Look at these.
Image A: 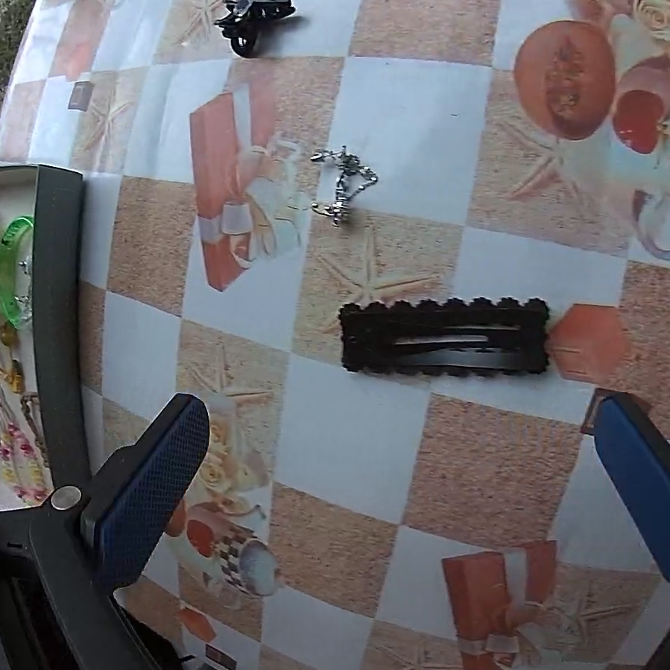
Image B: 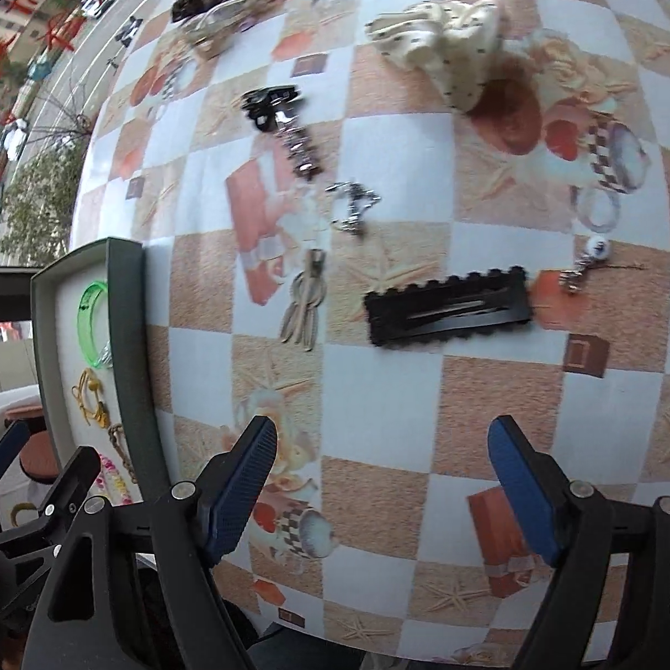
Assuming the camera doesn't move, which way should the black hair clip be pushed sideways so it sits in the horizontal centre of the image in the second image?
left
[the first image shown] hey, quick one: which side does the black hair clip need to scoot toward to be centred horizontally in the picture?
left
